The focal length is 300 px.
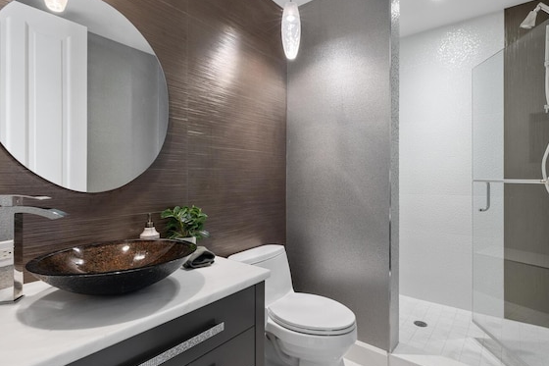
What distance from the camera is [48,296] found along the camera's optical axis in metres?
0.91

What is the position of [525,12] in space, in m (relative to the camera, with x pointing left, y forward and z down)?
(-1.87, 2.08, -1.27)

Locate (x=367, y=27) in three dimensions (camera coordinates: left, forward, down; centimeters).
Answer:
(-58, 180, -96)

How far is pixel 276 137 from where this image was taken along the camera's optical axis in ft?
6.87

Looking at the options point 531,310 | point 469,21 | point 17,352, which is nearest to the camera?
point 17,352

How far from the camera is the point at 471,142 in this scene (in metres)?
2.30

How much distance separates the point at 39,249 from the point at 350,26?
196 cm

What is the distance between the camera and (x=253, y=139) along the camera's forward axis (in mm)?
1886

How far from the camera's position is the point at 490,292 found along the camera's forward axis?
1989mm

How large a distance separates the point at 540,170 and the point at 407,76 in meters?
1.37

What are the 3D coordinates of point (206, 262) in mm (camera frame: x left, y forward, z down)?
(269, 1207, 318)

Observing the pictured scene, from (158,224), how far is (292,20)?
128 cm

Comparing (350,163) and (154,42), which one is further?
(350,163)

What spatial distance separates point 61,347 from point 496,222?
2387mm

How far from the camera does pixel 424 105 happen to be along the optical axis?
253 centimetres

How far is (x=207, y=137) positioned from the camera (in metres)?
1.61

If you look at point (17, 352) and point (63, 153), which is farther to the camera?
point (63, 153)

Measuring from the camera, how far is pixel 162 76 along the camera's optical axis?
1.40 m

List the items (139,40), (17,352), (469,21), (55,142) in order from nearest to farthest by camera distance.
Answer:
(17,352) < (55,142) < (139,40) < (469,21)

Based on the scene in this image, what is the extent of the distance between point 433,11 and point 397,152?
132 cm

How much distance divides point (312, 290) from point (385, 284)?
1.79 feet

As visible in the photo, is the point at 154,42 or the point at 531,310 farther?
the point at 531,310

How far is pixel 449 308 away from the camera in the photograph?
2417 millimetres
